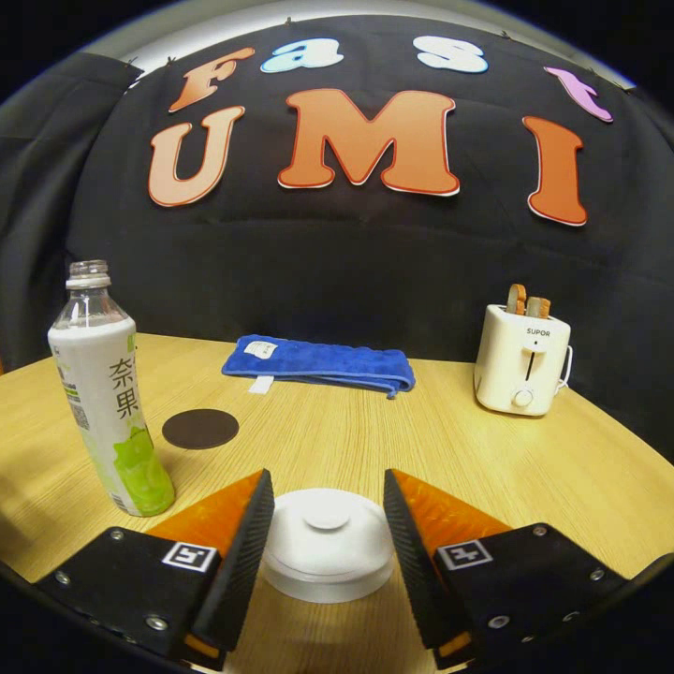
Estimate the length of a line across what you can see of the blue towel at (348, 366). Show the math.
Actual size ≈ 34.3 cm
Edge pixels: (235, 351), (413, 376)
Apparent size = √((413 - 235)² + (376 - 351)²) = 180 px
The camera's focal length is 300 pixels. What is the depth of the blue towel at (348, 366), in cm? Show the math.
Depth = focal length · actual size / apparent size = 300 · 34.3 / 180 = 57.2 cm
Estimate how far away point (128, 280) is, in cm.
72.4
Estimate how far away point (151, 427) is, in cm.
30.5
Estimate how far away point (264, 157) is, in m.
0.55
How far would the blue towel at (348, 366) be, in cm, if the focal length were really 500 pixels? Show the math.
Depth = focal length · actual size / apparent size = 500 · 34.3 / 180 = 95.3 cm
